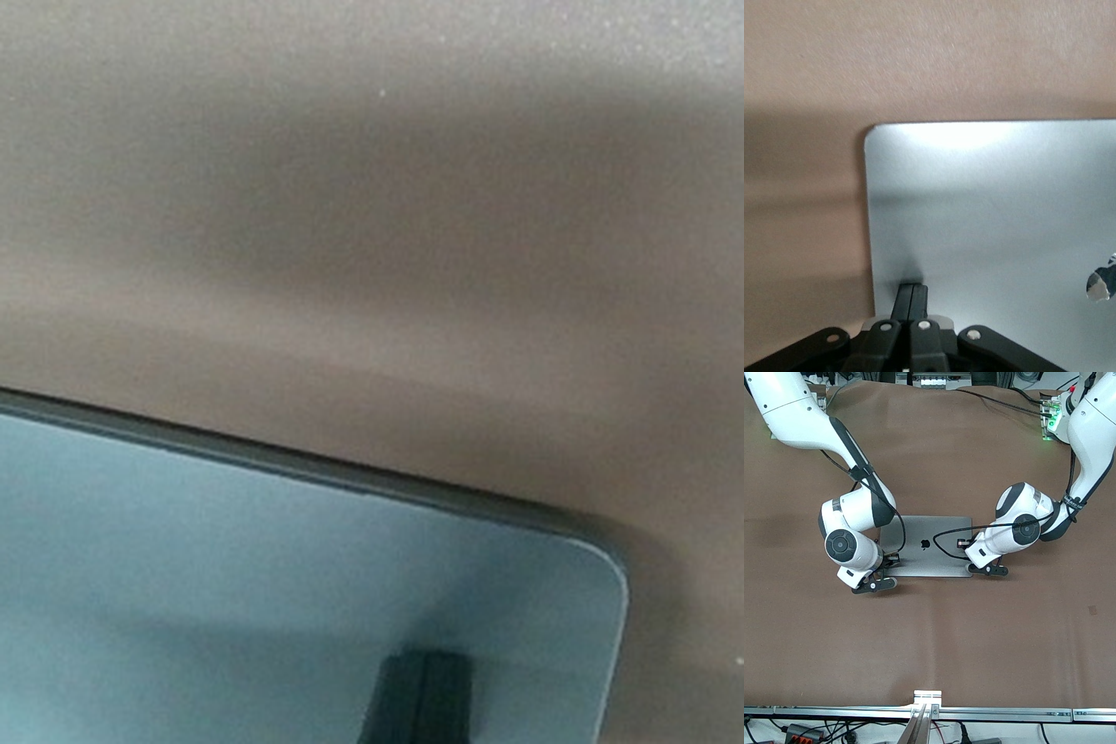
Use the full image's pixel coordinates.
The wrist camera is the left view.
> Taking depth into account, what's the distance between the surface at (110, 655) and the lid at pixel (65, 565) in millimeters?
18 millimeters
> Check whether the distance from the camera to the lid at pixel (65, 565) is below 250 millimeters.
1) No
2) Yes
2
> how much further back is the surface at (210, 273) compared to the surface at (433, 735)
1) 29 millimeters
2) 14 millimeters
1
